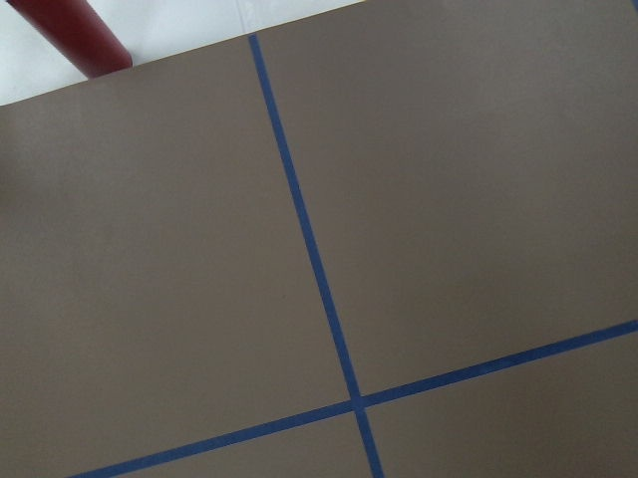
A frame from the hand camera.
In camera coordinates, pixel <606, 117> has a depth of 0.461m.
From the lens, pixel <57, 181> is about 0.485m away.
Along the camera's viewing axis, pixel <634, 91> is 0.464m out.
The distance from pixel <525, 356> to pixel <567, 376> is 0.041m.
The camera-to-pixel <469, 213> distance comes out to 0.452m.
